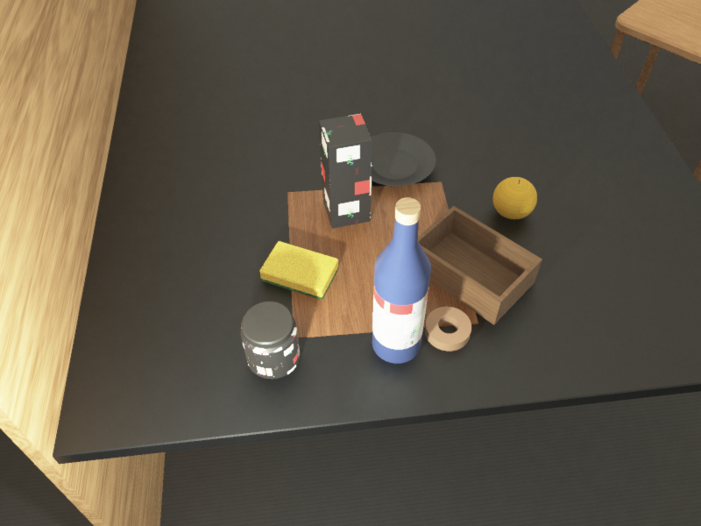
As the crow flies, the plate at (400, 159) to the sponge at (300, 270) is 0.353 metres.
Measured point to point, the bin at (478, 263) and the surface at (595, 214) are 0.259 metres apart.
The distance between the lens and the sponge at (300, 270) is 1.069 metres.
The surface at (386, 276) appears at a camera distance of 0.844 metres.
Seen from the camera, the plate at (400, 159) lies at a depth of 1.278 metres.
